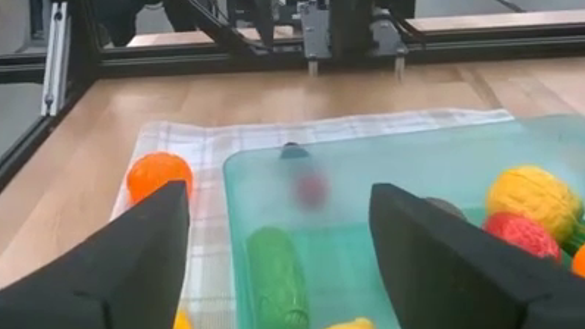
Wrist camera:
**which object is closer to the fingertips, the yellow bumpy fruit at x=529, y=193 or the green vegetable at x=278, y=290? just the name please.**
the green vegetable

**Determine whether the orange at x=160, y=168 lies to the right or left of the gripper in image coordinates.**
left

**Which vertical direction in the frame gets the green vegetable over to the orange at x=160, y=168?**
up

